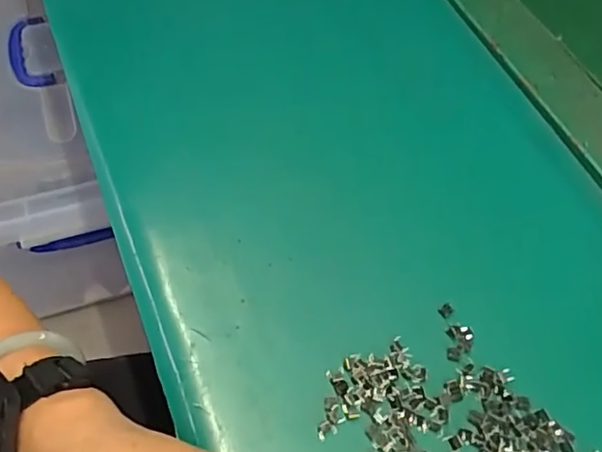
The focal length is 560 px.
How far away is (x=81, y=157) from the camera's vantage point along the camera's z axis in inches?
29.98

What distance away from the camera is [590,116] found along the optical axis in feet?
1.327

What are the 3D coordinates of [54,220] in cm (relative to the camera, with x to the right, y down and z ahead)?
(-32.3, -0.8, 70.7)

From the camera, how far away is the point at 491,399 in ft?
0.983

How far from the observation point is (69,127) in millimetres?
780

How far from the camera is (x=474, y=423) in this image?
0.964ft

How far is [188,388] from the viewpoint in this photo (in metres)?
0.285

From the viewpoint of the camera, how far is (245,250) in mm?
746

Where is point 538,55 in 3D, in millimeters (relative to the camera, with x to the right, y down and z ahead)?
(179, -132, 440)

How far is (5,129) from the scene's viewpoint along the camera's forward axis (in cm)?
81.3

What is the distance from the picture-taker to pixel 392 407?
0.290 m
